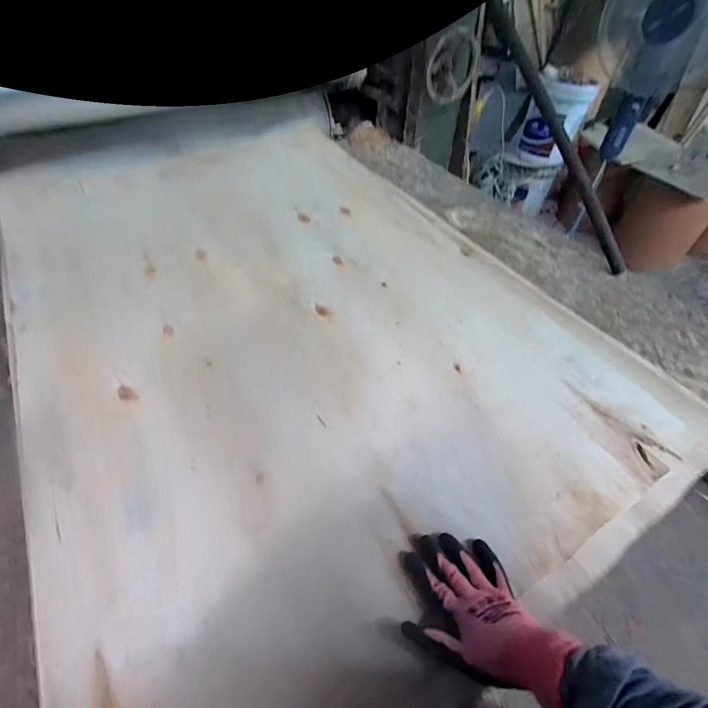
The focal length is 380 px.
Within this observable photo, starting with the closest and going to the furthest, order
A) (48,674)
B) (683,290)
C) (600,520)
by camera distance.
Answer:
(48,674) < (600,520) < (683,290)

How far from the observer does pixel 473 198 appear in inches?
39.17

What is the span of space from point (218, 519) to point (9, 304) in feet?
1.892

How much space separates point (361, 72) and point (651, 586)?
1.783 meters

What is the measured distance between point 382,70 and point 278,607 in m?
1.431

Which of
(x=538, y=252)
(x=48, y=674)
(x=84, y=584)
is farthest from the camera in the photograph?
(x=538, y=252)

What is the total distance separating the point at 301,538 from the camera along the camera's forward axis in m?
0.465

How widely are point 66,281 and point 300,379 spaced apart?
51.0cm

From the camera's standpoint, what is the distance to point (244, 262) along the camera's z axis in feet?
2.536

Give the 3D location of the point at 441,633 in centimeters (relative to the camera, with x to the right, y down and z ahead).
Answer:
(9.0, 28.8, 39.6)

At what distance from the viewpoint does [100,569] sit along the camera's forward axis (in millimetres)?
418

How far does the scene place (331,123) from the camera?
1.380 m

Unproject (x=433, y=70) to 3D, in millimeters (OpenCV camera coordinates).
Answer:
(205, -734, 996)

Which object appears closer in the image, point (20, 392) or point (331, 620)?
point (331, 620)

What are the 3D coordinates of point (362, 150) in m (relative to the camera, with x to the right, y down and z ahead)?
(0.028, -0.623, 1.178)

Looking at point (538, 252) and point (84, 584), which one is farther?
point (538, 252)

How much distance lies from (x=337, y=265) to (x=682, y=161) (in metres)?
1.949

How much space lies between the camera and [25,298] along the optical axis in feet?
2.289

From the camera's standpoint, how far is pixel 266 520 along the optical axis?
0.479 metres

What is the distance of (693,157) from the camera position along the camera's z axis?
171.8cm

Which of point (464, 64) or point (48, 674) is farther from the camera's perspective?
point (464, 64)

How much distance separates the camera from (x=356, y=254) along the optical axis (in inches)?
31.33

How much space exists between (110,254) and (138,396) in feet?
1.235
